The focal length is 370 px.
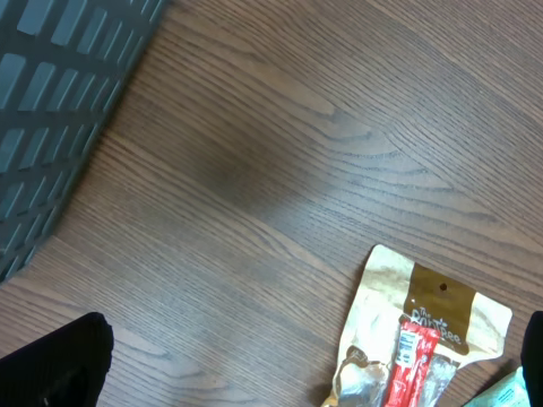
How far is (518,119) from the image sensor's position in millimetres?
314

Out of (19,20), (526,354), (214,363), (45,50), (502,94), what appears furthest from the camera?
(214,363)

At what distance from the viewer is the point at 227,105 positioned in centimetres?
32.7

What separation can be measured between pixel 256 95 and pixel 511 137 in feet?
0.776

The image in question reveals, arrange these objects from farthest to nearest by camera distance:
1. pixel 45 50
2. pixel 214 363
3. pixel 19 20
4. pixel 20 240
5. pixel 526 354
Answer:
pixel 214 363 → pixel 20 240 → pixel 45 50 → pixel 19 20 → pixel 526 354

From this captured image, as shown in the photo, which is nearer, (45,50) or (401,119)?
(45,50)

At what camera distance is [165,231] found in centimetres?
35.0

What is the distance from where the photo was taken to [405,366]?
32.1 cm

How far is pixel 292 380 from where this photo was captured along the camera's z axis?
0.371 metres

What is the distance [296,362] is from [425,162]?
23.3 cm

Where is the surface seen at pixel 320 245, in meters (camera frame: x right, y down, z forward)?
(0.047, 0.040, 0.345)

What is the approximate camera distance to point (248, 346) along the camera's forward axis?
36.7 centimetres

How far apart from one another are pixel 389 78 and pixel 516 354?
12.17 inches

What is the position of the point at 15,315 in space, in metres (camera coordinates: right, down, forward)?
(-0.244, 0.108, 0.374)

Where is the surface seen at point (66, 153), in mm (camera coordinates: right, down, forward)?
(-145, -36, 276)

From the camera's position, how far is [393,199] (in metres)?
0.333

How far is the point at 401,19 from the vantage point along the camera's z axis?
0.306m

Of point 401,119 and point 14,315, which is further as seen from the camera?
point 14,315

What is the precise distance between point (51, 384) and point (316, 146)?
0.280 metres

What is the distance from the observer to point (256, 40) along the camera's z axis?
316 mm

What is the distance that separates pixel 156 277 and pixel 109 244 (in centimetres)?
5.3

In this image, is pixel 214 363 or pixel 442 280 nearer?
pixel 442 280

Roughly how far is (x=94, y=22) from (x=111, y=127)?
5.25 inches
